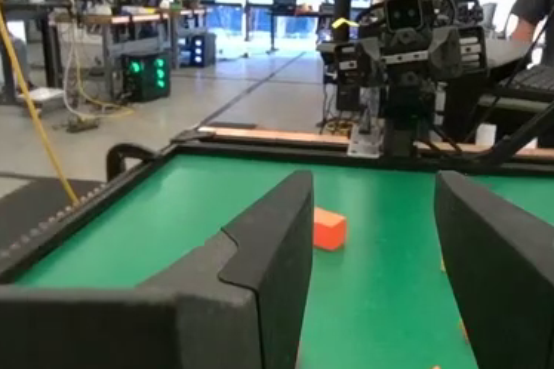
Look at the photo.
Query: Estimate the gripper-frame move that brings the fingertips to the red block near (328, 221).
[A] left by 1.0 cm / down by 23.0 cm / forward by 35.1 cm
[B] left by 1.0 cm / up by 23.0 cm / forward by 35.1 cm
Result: [A] left by 1.0 cm / down by 23.0 cm / forward by 35.1 cm
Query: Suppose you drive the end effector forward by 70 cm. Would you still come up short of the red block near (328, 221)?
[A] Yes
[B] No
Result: [B] No
